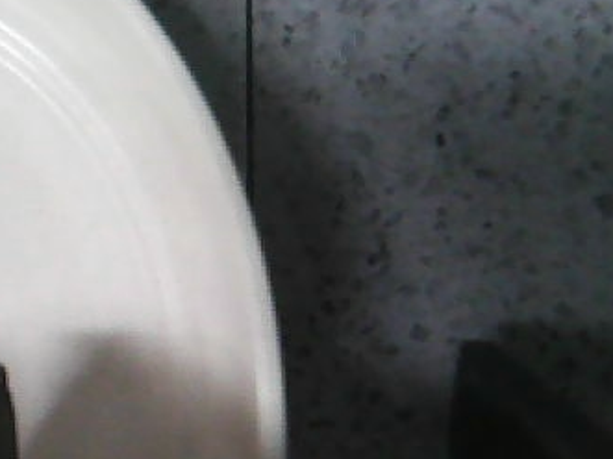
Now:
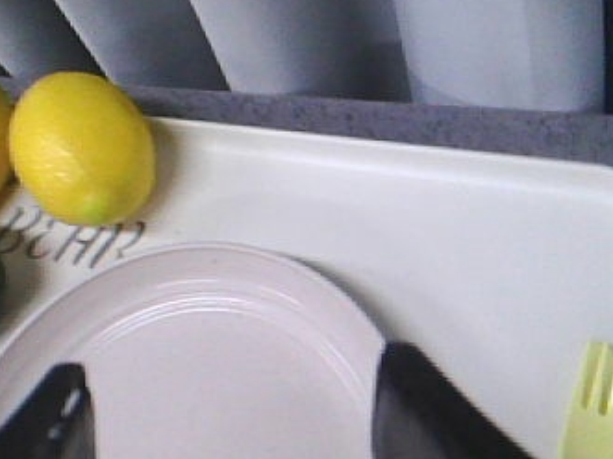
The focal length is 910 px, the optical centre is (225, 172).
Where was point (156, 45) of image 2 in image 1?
out of view
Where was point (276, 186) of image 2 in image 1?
out of view
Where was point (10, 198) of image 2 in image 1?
out of view
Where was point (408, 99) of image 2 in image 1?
out of view
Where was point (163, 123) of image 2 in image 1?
out of view
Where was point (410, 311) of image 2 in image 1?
out of view
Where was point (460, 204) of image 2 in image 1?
out of view
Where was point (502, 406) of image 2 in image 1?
out of view
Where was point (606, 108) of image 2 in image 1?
out of view
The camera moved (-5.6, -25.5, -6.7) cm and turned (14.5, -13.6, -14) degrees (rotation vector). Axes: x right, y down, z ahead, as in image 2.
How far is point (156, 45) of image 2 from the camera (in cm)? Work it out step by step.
In image 1: out of view, so can't triangulate
Estimated depth: about 50.1 cm
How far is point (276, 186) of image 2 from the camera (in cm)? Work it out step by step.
In image 1: out of view, so can't triangulate
Estimated depth: about 42.6 cm
